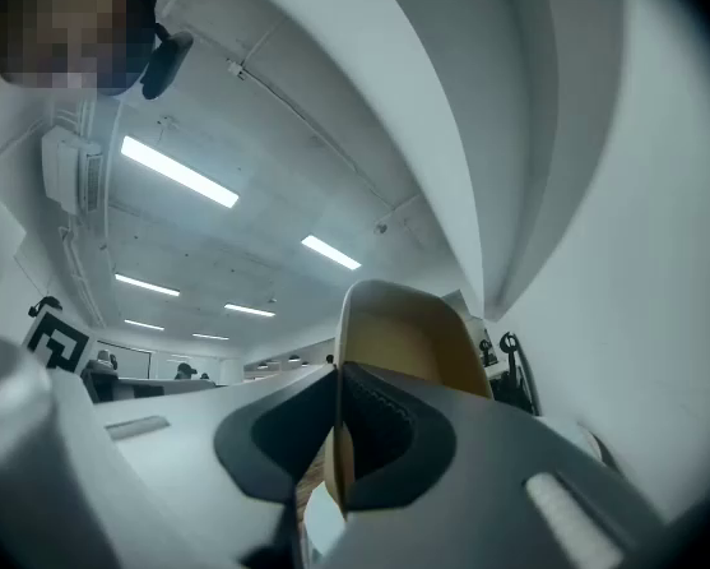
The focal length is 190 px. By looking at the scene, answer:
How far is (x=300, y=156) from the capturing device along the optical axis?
6.210 feet

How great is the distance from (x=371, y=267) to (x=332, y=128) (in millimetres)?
3054

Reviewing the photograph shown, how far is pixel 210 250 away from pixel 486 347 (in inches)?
205.59

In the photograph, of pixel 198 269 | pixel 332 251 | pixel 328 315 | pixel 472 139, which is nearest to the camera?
pixel 472 139

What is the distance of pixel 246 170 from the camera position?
1.881m

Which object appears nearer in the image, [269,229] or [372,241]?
[269,229]

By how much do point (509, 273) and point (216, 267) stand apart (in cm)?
457.6

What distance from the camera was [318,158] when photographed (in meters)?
1.956

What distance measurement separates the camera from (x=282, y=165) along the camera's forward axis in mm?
1943

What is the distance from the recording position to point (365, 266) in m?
4.214

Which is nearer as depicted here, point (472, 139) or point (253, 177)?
point (472, 139)

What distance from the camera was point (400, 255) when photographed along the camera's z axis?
4.045m

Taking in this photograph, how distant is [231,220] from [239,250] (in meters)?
0.762

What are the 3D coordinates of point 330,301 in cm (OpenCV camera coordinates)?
(-64.7, 46.4, 512.5)

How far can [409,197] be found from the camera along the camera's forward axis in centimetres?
247.5

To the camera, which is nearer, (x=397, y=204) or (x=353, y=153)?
(x=353, y=153)

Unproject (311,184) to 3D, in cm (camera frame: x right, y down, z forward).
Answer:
(-55.1, -129.1, 226.3)

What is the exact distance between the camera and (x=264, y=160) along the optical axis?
1.833m

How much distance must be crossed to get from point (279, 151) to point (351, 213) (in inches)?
53.34

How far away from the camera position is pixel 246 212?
243.6cm

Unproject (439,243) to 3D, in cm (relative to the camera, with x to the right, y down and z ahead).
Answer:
(166.8, -80.7, 361.2)

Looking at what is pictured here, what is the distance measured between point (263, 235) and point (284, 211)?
0.654 metres

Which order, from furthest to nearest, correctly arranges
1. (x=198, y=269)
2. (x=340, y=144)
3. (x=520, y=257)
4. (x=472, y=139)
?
1. (x=198, y=269)
2. (x=340, y=144)
3. (x=520, y=257)
4. (x=472, y=139)
